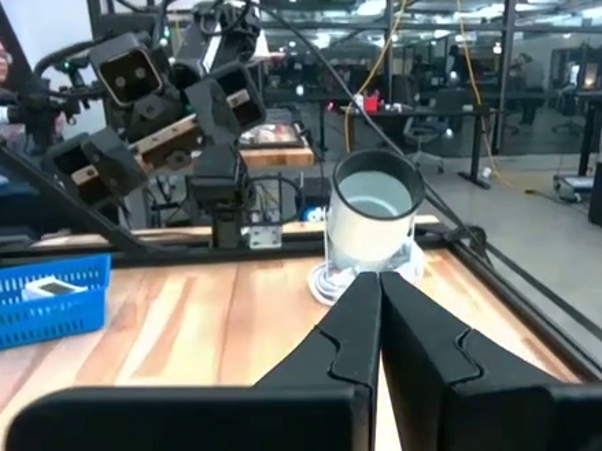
Input: From the camera, how far is the point at (509, 263)? Answer in meters. Just the number.
Output: 2.73
Input: Can you tell me whether the point at (568, 54) or the point at (584, 233) is closer to the camera?
Output: point at (584, 233)
Input: Let me know the depth of the point at (150, 150). Answer in meters. Just the number.
Output: 0.42
